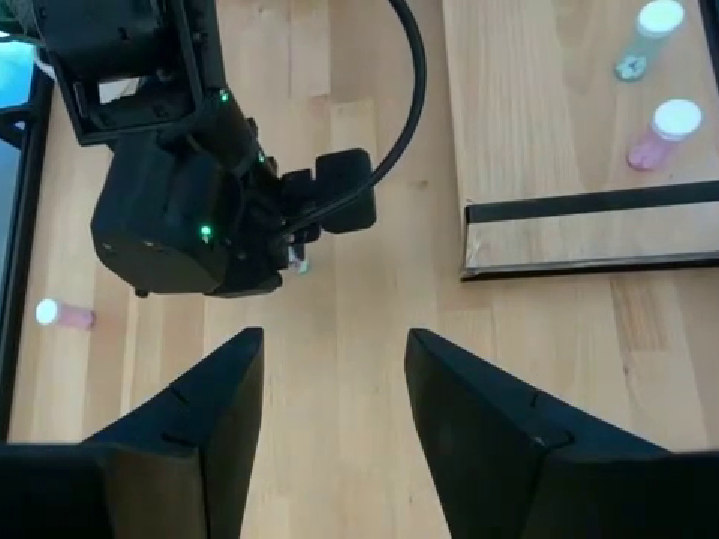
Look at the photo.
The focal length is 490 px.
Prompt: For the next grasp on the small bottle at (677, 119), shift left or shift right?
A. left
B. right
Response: B.

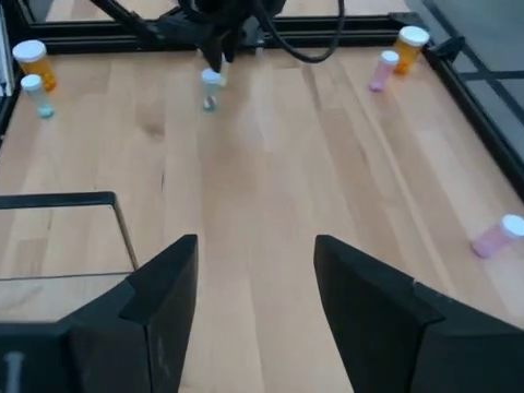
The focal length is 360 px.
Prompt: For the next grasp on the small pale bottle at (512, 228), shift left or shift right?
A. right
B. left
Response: A.

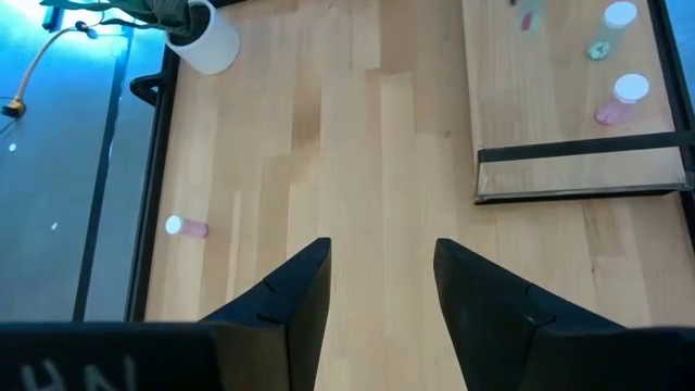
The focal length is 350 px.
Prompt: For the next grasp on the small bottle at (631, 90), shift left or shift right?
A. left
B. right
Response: B.

